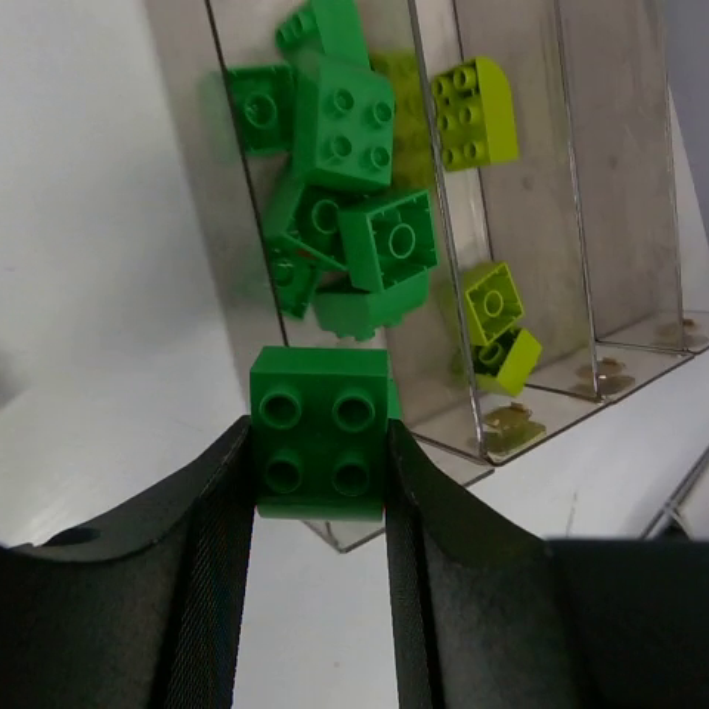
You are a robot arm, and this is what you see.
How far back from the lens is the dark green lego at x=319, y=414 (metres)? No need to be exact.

0.12 metres

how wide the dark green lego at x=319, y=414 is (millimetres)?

29 millimetres

